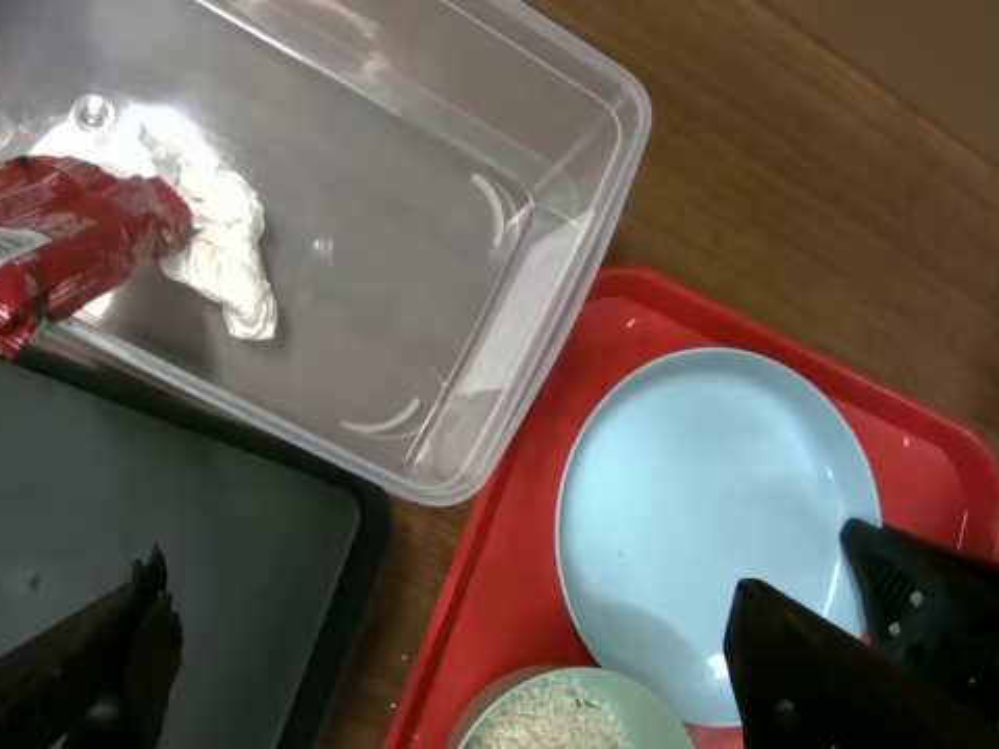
**Question:** Does the end effector need a leftward or rightward shift to align with the red-and-white wrapper located at (17, 240)?
**Answer:** left

**Question:** How much farther forward along the approach axis is the red-and-white wrapper located at (17, 240) than the fingertips?
**Answer:** 132mm

